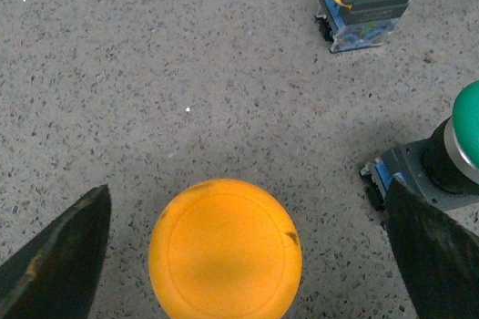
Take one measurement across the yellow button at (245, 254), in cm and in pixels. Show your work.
Real size ≈ 3.7 cm
Endpoints: (149, 254), (300, 254)
Size in the image = 300 − 149 = 151 px
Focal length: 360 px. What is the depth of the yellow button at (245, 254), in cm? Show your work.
Depth = focal length × real size / size in the image = 360 × 3.7 / 151 = 8.8 cm
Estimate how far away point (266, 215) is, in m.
0.091
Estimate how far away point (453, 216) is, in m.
0.166
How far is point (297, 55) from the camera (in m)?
0.207
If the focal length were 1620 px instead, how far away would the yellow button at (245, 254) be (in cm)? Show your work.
Depth = focal length × real size / size in the image = 1620 × 3.7 / 151 = 39.7 cm
